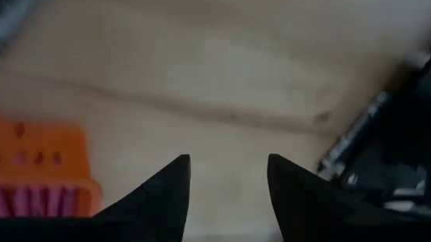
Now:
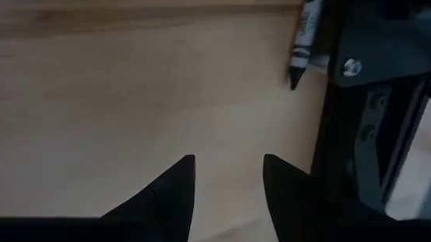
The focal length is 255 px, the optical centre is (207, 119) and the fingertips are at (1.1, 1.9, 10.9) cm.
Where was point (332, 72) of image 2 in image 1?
[342, 178]
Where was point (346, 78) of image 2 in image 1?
[347, 184]
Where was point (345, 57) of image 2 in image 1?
[352, 171]
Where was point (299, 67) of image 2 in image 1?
[325, 165]
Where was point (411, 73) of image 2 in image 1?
[378, 187]
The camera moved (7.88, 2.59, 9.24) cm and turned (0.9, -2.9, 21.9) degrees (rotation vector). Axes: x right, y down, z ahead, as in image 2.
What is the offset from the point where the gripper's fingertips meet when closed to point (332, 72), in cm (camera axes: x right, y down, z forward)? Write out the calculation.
In image 1: (342, 178)
Lens distortion: small
With the camera's turn undone = (342, 178) rotated by (-0.9, 2.9, -21.9) degrees = (373, 125)
Disparity in y = 125 − 72 = 53 px
Pixels from centre = 125 − 119 = 6 px
Depth = (focal length × move down − pixels from centre × move ahead) / disparity = (255 × 2.59 − 6 × 9.24) / 53 = (660.45 − 55.44) / 53 = 605.01 / 53 = 11.4 cm
Right of the camera = (x − centre x) × depth / focal length = (332 − 207) × 11.4 / 255 = 5.6 cm
Down from the camera = (y − centre y) × depth / focal length = (72 − 119) × 11.4 / 255 = -2.1 cm
Offset = (right, down, depth) − fingertips = (5.6, -2.1, 11.4) − (1.1, 1.9, 10.9) = (4.5, -4.0, 0.5) cm
Between the fingers? no
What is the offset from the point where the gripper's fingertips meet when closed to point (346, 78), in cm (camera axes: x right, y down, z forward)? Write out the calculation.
In image 1: (347, 184)
Lens distortion: small
With the camera's turn undone = (347, 184) rotated by (-0.9, 2.9, -21.9) degrees = (380, 129)
Disparity in y = 129 − 78 = 51 px
Pixels from centre = 129 − 119 = 10 px
Depth = (focal length × move down − pixels from centre × move ahead) / disparity = (255 × 2.59 − 10 × 9.24) / 51 = (660.45 − 92.4) / 51 = 568.05 / 51 = 11.1 cm
Right of the camera = (x − centre x) × depth / focal length = (346 − 207) × 11.1 / 255 = 6.1 cm
Down from the camera = (y − centre y) × depth / focal length = (78 − 119) × 11.1 / 255 = -1.8 cm
Offset = (right, down, depth) − fingertips = (6.1, -1.8, 11.1) − (1.1, 1.9, 10.9) = (5.0, -3.7, 0.2) cm
Between the fingers? no
